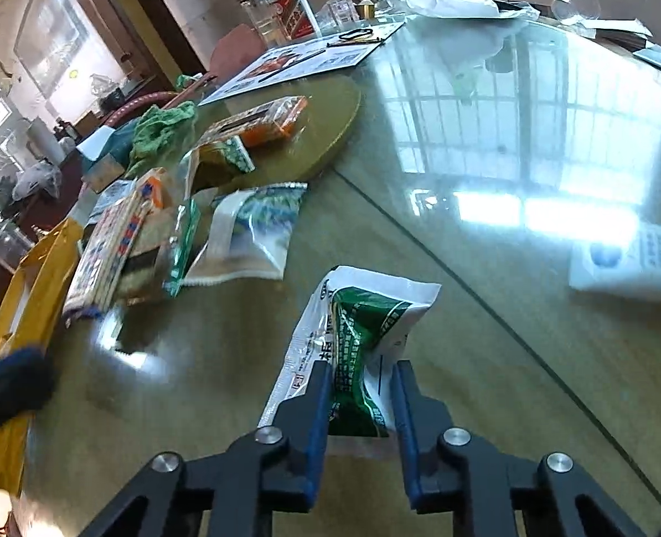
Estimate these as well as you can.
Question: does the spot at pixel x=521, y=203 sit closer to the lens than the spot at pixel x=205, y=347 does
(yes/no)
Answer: Yes

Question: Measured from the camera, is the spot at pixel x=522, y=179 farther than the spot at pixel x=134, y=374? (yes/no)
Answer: No

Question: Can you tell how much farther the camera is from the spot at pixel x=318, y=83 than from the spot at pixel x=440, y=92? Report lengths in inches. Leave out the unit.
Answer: 3.6

